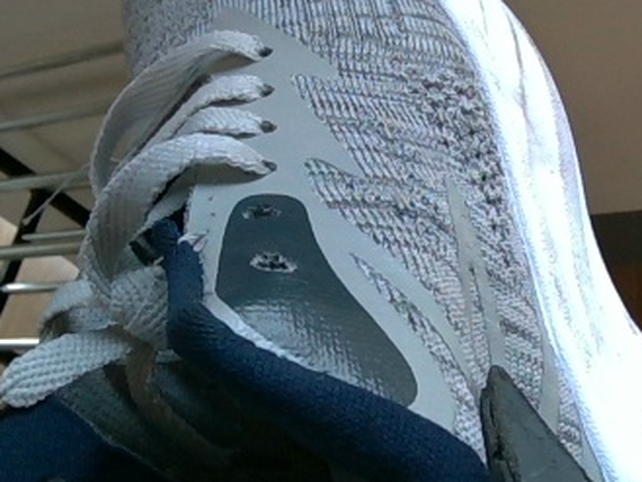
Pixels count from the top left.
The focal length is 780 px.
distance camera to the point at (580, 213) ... 15.5 centimetres.
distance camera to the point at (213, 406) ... 11.0 centimetres.
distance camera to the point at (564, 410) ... 11.7 centimetres.
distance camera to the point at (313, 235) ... 10.8 centimetres.
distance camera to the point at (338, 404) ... 7.8 centimetres.
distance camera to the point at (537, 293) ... 12.6 centimetres.
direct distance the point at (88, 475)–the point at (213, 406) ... 2.5 centimetres.
